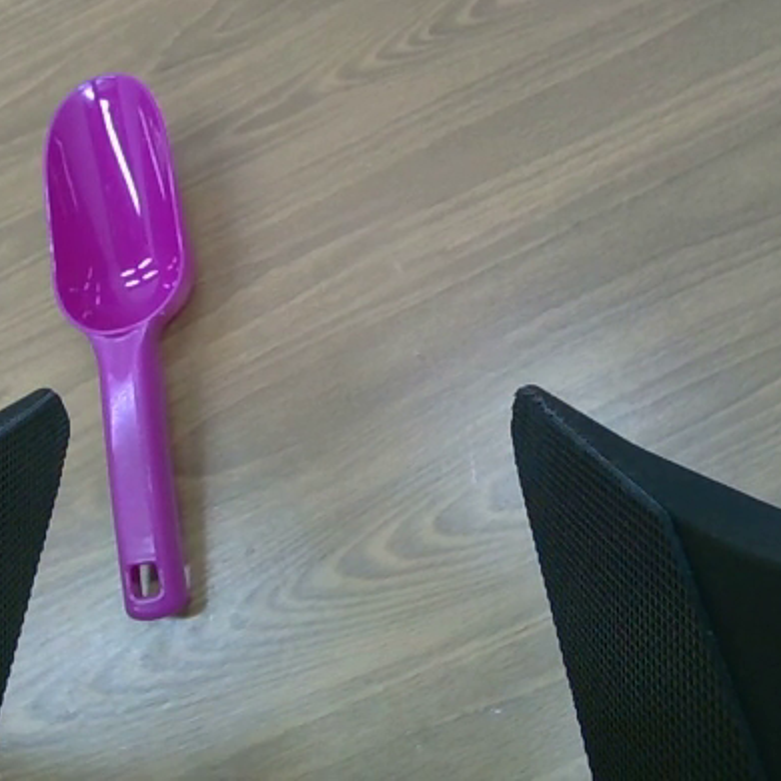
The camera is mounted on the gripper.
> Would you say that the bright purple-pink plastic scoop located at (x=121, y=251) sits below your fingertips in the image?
No.
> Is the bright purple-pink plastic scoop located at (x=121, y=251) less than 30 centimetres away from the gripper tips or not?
Yes.
